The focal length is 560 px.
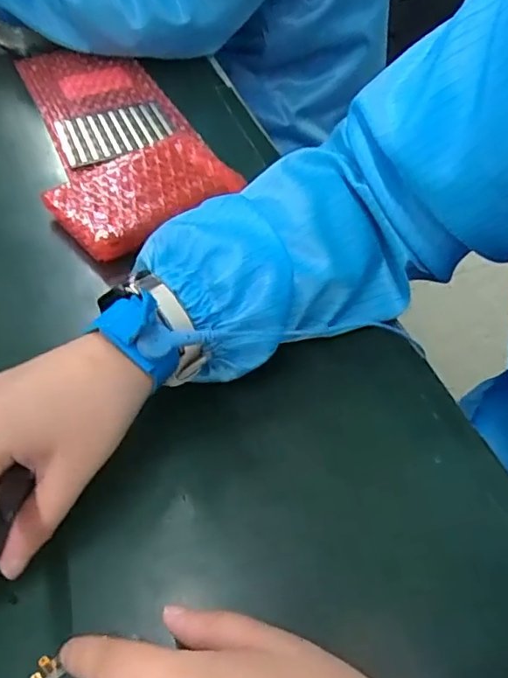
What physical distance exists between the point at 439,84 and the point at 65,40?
51.1 centimetres

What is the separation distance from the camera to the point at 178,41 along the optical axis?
0.59 meters

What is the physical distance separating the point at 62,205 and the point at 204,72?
11.22 inches

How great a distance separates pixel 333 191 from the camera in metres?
0.33

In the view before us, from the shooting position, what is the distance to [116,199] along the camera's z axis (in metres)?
0.41

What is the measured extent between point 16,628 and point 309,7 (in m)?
0.67

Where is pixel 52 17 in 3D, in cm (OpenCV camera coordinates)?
(-21.2, -33.6, 60.1)

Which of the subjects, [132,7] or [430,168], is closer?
[430,168]

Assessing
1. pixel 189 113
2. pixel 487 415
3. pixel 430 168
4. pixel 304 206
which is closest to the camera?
pixel 430 168

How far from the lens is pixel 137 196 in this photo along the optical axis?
0.42 meters

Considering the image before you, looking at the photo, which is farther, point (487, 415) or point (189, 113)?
point (189, 113)

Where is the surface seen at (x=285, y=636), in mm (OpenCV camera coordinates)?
(12, 111, 203)

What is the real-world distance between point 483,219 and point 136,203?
242 mm

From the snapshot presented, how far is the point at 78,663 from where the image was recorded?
0.21 meters

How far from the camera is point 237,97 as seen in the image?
542 mm

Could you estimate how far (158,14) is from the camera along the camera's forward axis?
0.57 m

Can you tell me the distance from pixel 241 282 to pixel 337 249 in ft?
0.20

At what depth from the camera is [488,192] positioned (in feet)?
0.86

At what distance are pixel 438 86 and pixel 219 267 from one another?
12.9 centimetres

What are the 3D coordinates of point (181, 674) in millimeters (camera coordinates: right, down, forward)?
(-24, 111, 178)

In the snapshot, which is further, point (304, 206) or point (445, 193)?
point (304, 206)

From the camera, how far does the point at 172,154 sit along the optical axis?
1.474 ft

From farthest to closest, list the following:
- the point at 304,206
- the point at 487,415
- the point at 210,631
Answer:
the point at 487,415
the point at 304,206
the point at 210,631
